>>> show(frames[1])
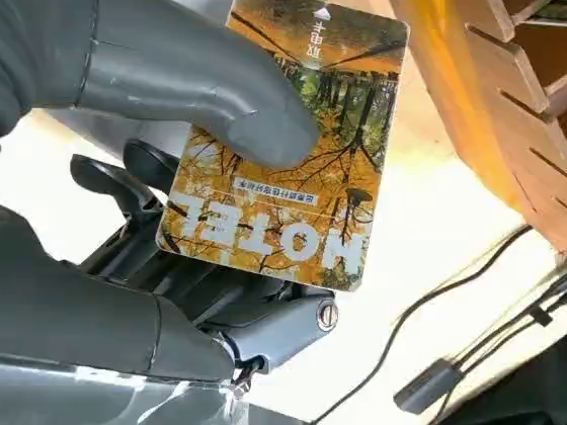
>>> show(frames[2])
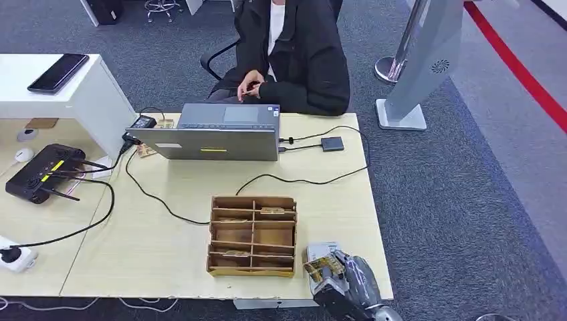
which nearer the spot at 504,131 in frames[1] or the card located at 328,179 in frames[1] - The card located at 328,179 in frames[1].
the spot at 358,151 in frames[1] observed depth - 12.4 cm.
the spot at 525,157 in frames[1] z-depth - 17.5 cm.
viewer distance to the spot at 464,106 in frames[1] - 20.4 cm.
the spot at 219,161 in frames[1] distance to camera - 12.5 cm.
